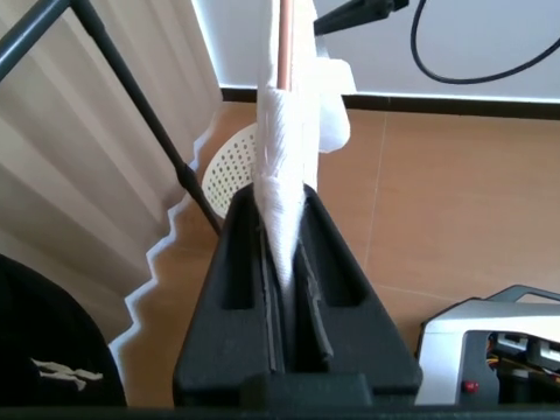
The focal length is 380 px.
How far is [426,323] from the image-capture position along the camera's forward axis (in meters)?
1.066

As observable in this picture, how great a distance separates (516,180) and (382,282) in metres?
0.640

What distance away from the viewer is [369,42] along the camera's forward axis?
61.95 inches

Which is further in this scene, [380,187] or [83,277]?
[380,187]

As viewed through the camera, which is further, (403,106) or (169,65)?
(403,106)

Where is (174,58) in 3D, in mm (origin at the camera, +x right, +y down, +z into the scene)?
(-386, -551, 1348)

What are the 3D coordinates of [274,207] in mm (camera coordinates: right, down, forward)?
(-2, -1, 130)

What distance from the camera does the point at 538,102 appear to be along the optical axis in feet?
5.035

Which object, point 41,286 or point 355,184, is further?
point 355,184

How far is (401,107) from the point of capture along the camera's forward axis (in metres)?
1.752

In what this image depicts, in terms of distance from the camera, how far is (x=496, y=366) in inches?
41.26

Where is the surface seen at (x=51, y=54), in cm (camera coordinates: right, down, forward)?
(-54.0, -36.9, 84.5)

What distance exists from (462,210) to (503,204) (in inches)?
5.40

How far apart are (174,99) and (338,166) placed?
0.748m

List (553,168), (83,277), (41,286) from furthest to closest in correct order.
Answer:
(553,168)
(83,277)
(41,286)

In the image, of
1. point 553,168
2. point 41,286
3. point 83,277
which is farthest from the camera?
point 553,168

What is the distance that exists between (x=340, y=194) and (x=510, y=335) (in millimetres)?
779

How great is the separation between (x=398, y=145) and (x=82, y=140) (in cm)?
125.2

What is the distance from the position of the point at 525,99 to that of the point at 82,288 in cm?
176.0

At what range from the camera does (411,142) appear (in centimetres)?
167.1

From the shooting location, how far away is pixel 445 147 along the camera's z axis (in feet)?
5.319

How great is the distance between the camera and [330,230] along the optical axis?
12.7 cm

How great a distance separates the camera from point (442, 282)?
1.354m
